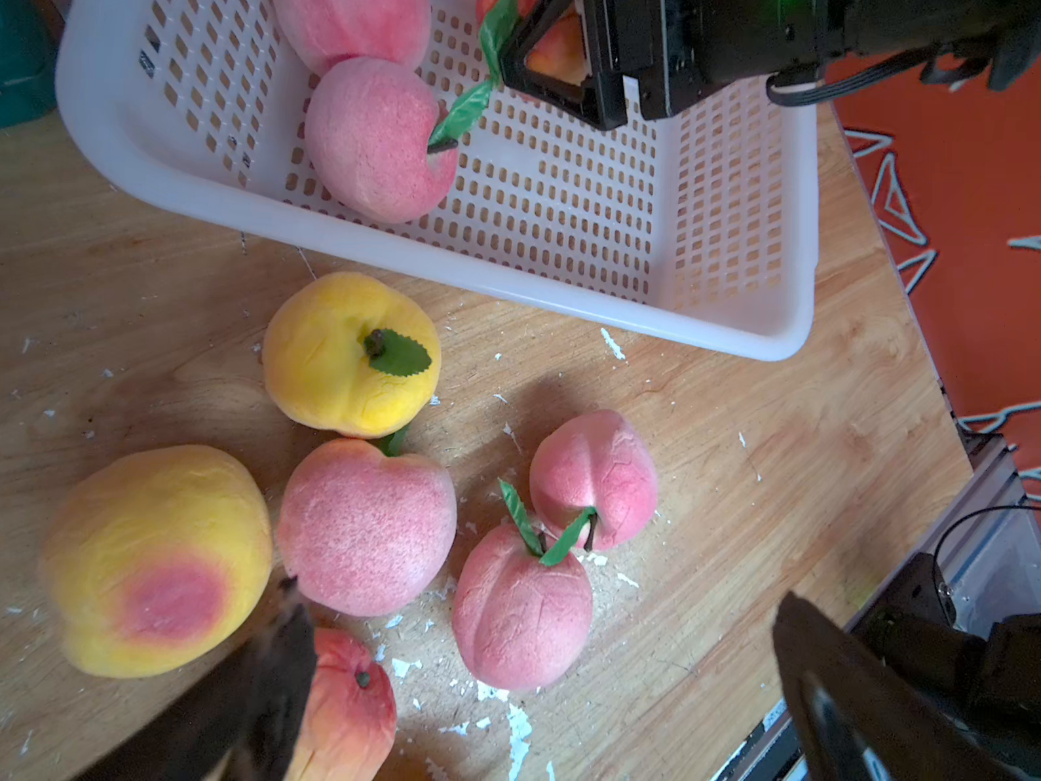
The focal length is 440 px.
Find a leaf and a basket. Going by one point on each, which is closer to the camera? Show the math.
Leaf: pixel (555, 555), depth ~ 22.2 cm
Basket: pixel (648, 228), depth ~ 35.3 cm
Compare the depths: 22.2 < 35.3
Closer to the camera: leaf
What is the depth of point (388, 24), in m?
0.219
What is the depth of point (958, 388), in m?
0.543
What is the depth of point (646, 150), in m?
0.358
